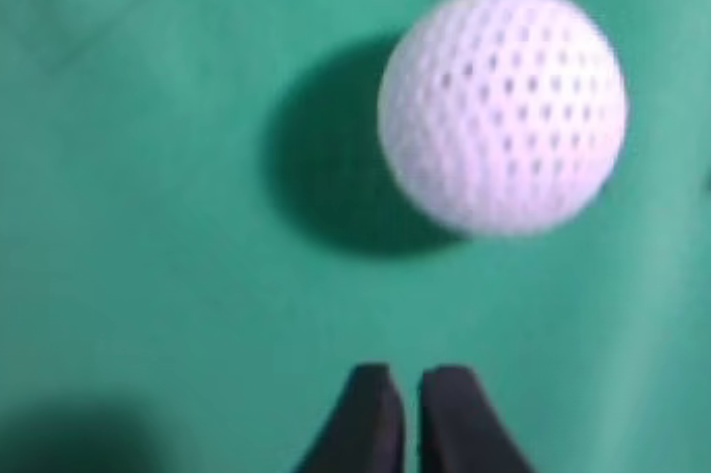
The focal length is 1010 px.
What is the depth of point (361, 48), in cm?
19.2
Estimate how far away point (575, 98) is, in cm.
15.1
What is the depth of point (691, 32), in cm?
19.1
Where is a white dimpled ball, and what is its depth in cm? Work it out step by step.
Location: (504, 106)
Edge pixels: (414, 202), (592, 23)
Apparent size = √((592 − 414)² + (202 − 23)²) = 252 px
Real size ≈ 4.0 cm
Depth = focal length × real size / apparent size = 1010 × 4.0 / 252 = 16.0 cm
